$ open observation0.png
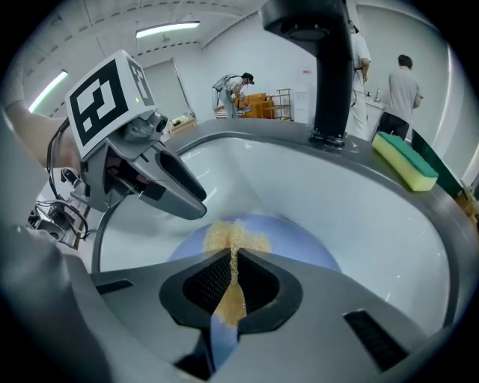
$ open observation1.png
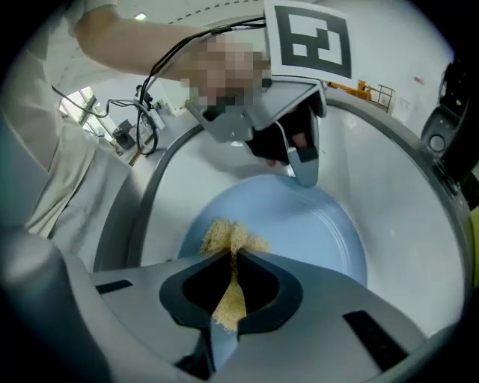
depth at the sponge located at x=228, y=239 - 0.11 m.
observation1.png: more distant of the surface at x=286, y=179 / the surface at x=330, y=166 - The surface at x=330, y=166.
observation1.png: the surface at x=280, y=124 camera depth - 0.10 m.
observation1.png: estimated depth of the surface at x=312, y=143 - 0.10 m.
